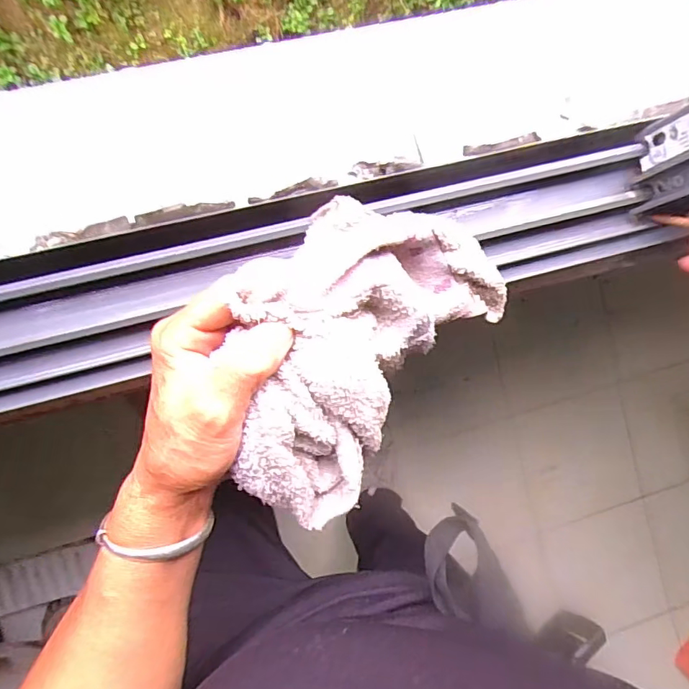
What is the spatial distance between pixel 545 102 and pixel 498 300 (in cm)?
14.9

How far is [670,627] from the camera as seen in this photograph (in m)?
1.308

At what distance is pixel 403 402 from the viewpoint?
1.191 meters

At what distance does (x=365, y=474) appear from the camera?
3.568 ft

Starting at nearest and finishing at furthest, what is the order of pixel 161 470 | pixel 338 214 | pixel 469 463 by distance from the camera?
pixel 161 470 → pixel 338 214 → pixel 469 463

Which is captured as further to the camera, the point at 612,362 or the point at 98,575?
the point at 612,362

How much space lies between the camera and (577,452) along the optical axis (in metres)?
1.247

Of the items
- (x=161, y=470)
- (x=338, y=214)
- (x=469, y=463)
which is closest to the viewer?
(x=161, y=470)

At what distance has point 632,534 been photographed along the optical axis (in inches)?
51.09

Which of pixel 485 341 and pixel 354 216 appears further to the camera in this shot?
pixel 485 341

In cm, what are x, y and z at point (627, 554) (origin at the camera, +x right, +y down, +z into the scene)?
(73.9, 54.9, 129.2)

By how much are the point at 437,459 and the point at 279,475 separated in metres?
1.004

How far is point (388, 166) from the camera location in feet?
1.071

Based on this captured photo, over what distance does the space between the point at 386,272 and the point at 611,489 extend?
128.6 centimetres

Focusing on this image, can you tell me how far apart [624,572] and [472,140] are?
1362mm

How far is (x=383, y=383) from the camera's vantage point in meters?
0.286

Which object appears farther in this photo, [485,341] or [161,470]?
[485,341]

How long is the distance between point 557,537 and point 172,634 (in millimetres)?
1181

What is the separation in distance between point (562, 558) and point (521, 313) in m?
0.622

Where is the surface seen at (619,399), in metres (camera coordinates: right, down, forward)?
(0.706, 0.141, 1.268)

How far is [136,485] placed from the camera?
0.256m

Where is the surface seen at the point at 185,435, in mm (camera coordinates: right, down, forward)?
(-74, 43, 232)

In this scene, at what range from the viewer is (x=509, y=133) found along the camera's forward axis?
1.132 feet
